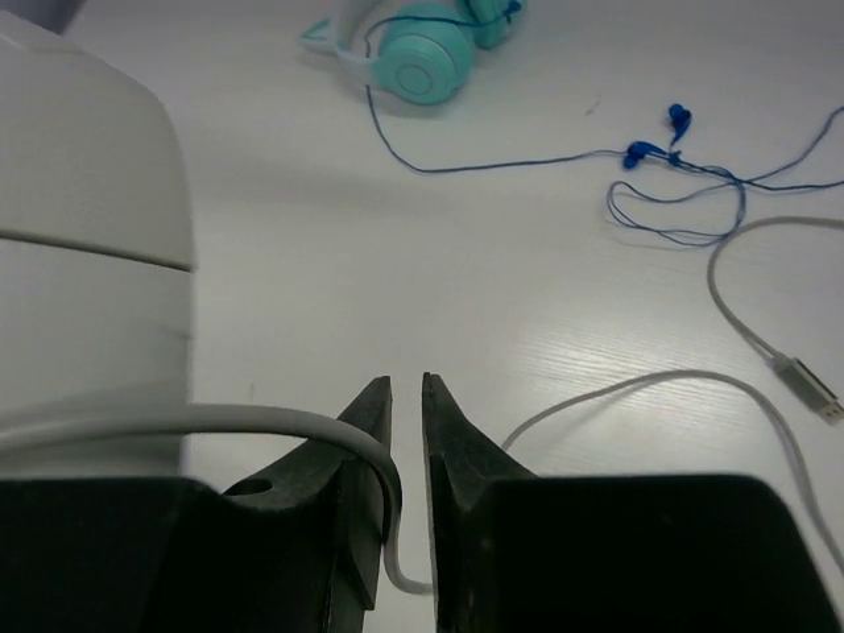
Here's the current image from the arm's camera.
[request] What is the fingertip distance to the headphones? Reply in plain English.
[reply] The headphones is located 37.8 centimeters from the end effector's fingertips.
